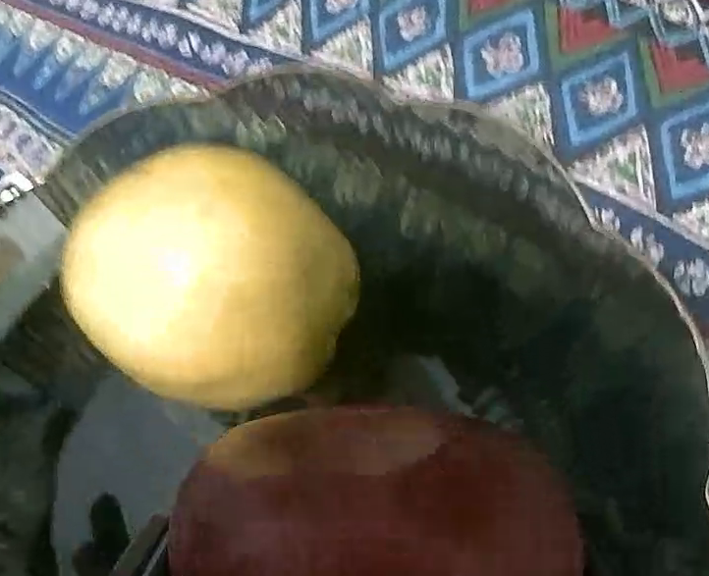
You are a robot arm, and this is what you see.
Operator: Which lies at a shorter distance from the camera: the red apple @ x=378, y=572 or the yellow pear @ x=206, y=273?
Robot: the red apple
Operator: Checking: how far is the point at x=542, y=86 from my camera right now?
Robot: 18.8 cm
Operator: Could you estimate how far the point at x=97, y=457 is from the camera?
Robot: 18.3 cm
